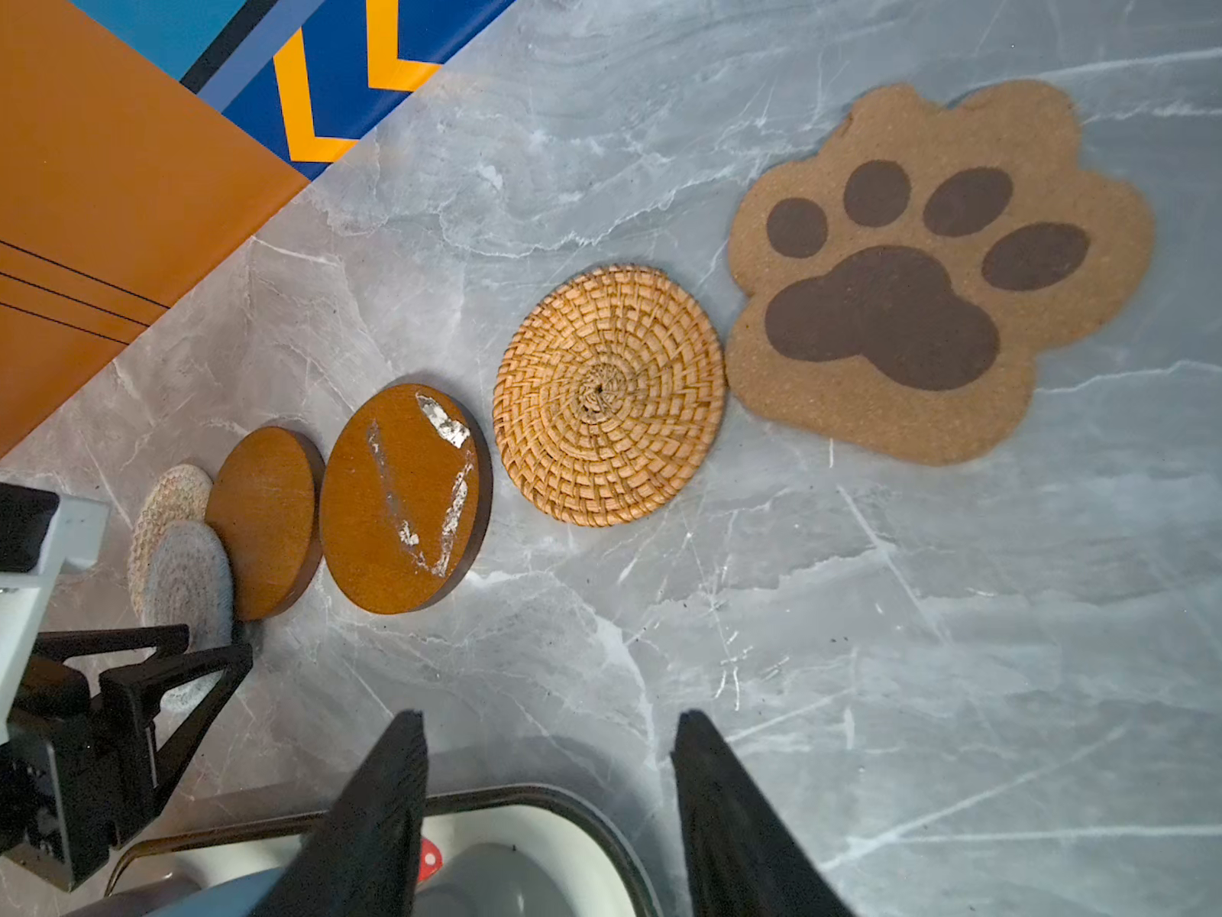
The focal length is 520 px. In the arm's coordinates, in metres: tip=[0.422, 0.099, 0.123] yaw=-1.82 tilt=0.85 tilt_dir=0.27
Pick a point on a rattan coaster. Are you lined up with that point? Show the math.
Rattan coaster: pixel (608, 393)
Where the gripper would land if lowered straight down: (701, 659)
Offset right in the picture ~ -0.030 m
Offset up in the picture ~ 0.099 m
Picture right, in the arm's axes = (cos(yaw), sin(yaw)) = (cos(-1.82), sin(-1.82)) = (-0.247, -0.969)
Picture up, in the arm's axes = (-sin(yaw), cos(yaw)) = (0.969, -0.247)
Move = offset right * picture right + offset up * picture up = -0.030 * (-0.247, -0.969) + 0.099 * (0.969, -0.247) = (0.103, 0.005) m
Goal = tip + move = (0.422, 0.099) + (0.103, 0.005) = (0.525, 0.104) m
Distance to move = sqrt(0.103**2 + 0.005**2) = 0.103 m
Lined up (within 0.02 m)? 0.103 >= 0.02, so no
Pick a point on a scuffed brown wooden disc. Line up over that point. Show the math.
Scuffed brown wooden disc: pixel (404, 501)
Where the gripper would land if lowered straight down: (701, 659)
Offset right in the picture ~ -0.139 m
Offset up in the picture ~ 0.063 m
Picture right, in the arm's axes = (cos(yaw), sin(yaw)) = (cos(-1.82), sin(-1.82)) = (-0.247, -0.969)
Picture up, in the arm's axes = (-sin(yaw), cos(yaw)) = (0.969, -0.247)
Move = offset right * picture right + offset up * picture up = -0.139 * (-0.247, -0.969) + 0.063 * (0.969, -0.247) = (0.095, 0.119) m
Goal = tip + move = (0.422, 0.099) + (0.095, 0.119) = (0.517, 0.218) m
Distance to move = sqrt(0.095**2 + 0.119**2) = 0.152 m
Already lined up (within 0.02 m)? 0.152 >= 0.02, so no
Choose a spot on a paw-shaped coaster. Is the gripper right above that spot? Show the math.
Paw-shaped coaster: pixel (929, 253)
Where the gripper would land if lowered straight down: (701, 659)
Offset right in the picture ~ 0.086 m
Offset up in the picture ~ 0.123 m
Picture right, in the arm's axes = (cos(yaw), sin(yaw)) = (cos(-1.82), sin(-1.82)) = (-0.247, -0.969)
Picture up, in the arm's axes = (-sin(yaw), cos(yaw)) = (0.969, -0.247)
Move = offset right * picture right + offset up * picture up = 0.086 * (-0.247, -0.969) + 0.123 * (0.969, -0.247) = (0.098, -0.114) m
Goal = tip + move = (0.422, 0.099) + (0.098, -0.114) = (0.520, -0.015) m
Distance to move = sqrt(0.098**2 + (-0.114)**2) = 0.150 m
Lined up (within 0.02 m)? 0.150 >= 0.02, so no
